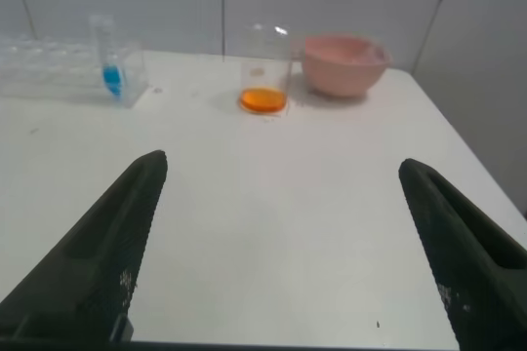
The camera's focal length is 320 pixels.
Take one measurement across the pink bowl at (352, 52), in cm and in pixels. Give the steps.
Physical size ≈ 12.3 cm
Edge pixels: (302, 61), (384, 71)
Size in pixels = √((384 − 302)² + (71 − 61)²) = 83 px
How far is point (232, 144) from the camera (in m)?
0.406
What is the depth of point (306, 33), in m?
0.629
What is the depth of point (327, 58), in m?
0.572
